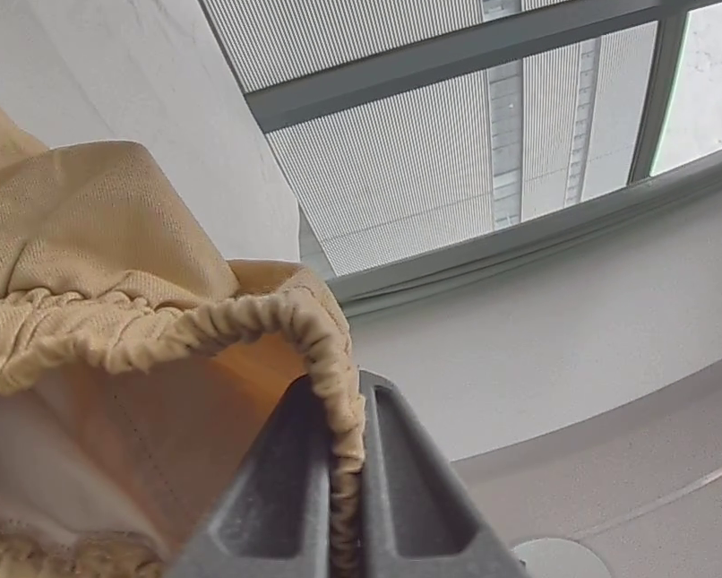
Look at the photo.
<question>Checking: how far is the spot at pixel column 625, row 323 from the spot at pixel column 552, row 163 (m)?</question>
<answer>0.78 m</answer>
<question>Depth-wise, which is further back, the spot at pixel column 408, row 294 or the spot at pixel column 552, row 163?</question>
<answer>The spot at pixel column 408, row 294</answer>
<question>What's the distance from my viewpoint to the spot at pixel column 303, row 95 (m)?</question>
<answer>1.36 m</answer>
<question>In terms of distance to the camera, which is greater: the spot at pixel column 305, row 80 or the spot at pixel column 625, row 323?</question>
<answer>The spot at pixel column 625, row 323</answer>
